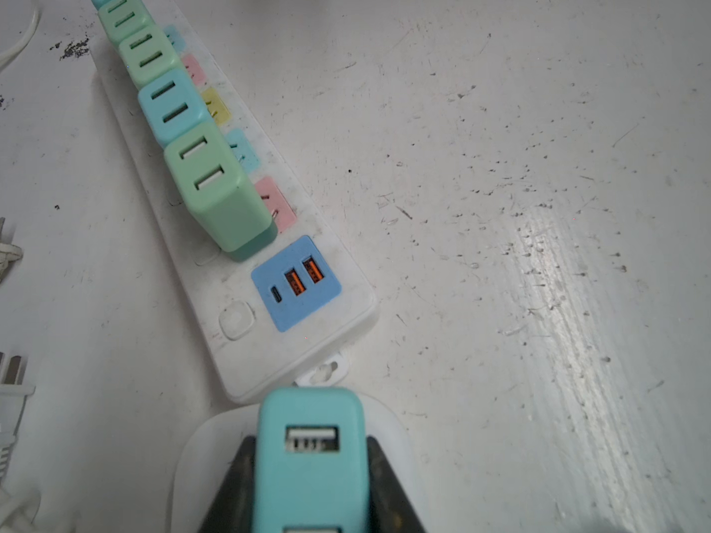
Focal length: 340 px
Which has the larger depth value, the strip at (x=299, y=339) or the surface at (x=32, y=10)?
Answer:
The surface at (x=32, y=10)
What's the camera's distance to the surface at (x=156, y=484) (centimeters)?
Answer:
15.6 centimetres
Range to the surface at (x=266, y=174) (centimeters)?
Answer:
17.8 centimetres
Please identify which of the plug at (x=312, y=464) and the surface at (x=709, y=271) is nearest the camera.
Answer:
The plug at (x=312, y=464)
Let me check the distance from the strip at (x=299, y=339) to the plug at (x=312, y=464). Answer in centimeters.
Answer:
7.5 centimetres
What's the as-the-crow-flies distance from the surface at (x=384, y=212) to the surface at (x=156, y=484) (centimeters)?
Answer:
17.8 centimetres
